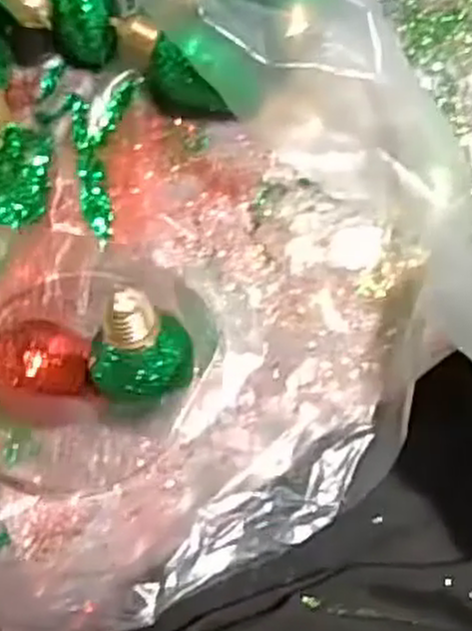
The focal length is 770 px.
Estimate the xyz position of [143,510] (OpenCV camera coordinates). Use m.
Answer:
(-0.049, 0.103, 0.419)

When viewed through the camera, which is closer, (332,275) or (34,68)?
(332,275)

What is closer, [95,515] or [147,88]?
[95,515]

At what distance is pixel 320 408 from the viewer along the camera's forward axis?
42.9 centimetres

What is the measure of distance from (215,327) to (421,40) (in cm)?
24.6

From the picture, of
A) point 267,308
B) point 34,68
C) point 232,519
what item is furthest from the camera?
point 34,68

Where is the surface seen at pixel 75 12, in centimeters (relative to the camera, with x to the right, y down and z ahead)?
(-10.2, -19.2, 47.4)

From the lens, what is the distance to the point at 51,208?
0.47 metres

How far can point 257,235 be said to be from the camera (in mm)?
468

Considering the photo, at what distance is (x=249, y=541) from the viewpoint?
1.308 ft

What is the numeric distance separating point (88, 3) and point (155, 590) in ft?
1.14

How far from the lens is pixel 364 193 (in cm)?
47.0

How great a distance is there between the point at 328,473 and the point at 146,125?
9.51 inches

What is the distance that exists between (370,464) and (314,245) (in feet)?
0.44

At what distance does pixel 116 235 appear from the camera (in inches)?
18.38

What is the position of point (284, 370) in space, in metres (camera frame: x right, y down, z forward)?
(0.028, 0.031, 0.439)

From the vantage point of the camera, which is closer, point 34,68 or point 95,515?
point 95,515

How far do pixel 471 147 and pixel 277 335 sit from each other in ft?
0.58

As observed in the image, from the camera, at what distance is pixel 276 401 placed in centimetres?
43.4

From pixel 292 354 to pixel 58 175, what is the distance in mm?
183

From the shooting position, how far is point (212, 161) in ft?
1.58

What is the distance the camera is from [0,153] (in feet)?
1.55

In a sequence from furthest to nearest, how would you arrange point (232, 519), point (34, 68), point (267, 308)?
point (34, 68) → point (267, 308) → point (232, 519)
